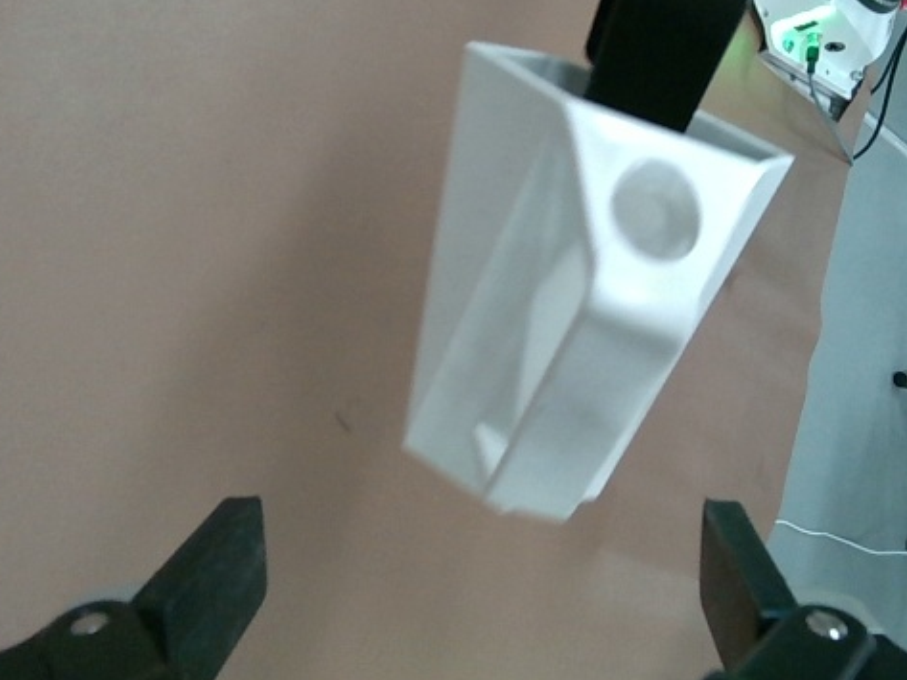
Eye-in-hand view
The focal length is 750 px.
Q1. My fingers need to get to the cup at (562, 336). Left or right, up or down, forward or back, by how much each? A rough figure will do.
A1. Right by 20 millimetres, up by 35 millimetres, forward by 66 millimetres.

